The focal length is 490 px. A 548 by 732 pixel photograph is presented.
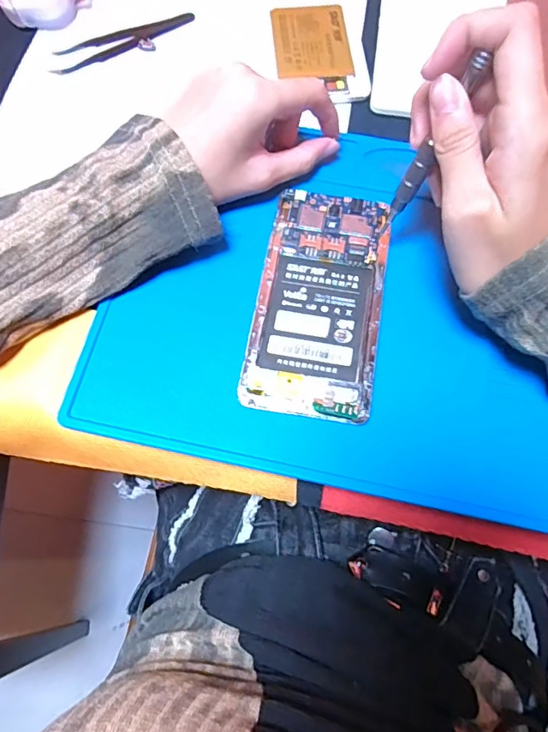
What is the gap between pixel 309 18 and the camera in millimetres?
364

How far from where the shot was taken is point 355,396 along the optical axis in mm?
258

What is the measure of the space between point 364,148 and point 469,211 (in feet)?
0.472

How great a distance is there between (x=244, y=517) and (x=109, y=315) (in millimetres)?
164

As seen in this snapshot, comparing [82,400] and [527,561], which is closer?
[82,400]

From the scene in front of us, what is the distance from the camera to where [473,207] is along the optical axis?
0.204m

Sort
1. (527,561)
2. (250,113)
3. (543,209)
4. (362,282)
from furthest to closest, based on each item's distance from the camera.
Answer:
(527,561) > (362,282) > (250,113) > (543,209)

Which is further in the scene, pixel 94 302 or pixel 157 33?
pixel 157 33

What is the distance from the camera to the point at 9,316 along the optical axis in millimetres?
255

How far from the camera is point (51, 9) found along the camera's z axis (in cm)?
35.6

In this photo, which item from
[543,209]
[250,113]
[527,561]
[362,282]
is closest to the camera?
[543,209]

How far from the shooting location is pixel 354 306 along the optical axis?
280 mm

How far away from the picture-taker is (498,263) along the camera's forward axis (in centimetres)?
21.8

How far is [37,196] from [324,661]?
294 millimetres

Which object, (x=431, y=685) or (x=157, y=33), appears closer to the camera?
(x=431, y=685)

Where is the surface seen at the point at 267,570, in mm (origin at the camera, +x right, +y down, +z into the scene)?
(-4, 123, 294)

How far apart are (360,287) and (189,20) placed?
0.263 m

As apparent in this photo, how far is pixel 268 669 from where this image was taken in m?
0.263

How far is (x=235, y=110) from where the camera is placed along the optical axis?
0.257 metres

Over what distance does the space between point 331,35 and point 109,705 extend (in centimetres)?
43.1

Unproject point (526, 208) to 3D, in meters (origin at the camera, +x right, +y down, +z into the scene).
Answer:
(0.104, -0.065, 0.201)

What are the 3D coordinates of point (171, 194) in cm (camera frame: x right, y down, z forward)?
(-5.6, -9.4, 26.7)

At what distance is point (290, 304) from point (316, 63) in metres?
0.195
